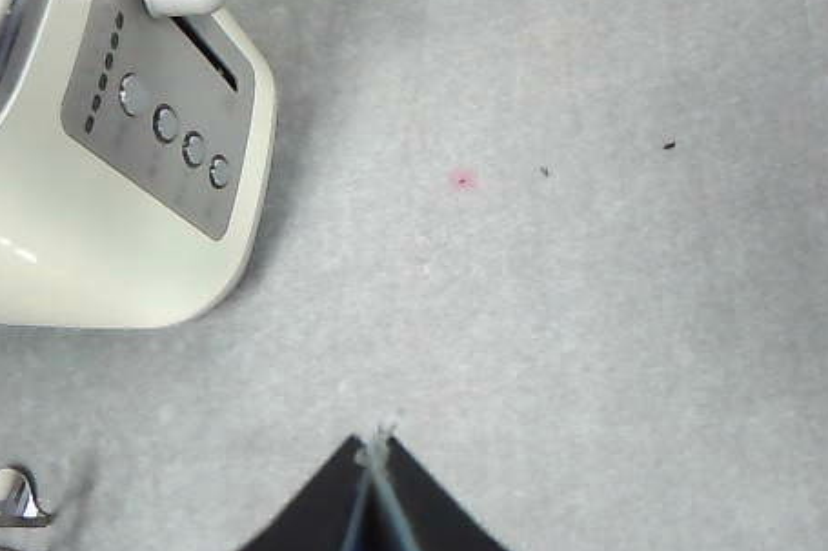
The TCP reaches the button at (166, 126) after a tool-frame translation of 3.1 inches to the left, 0.8 inches up and 7.1 inches forward.
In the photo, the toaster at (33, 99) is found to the left of the gripper.
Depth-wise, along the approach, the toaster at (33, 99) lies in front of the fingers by 4.9 inches.
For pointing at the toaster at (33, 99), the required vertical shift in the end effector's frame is up.
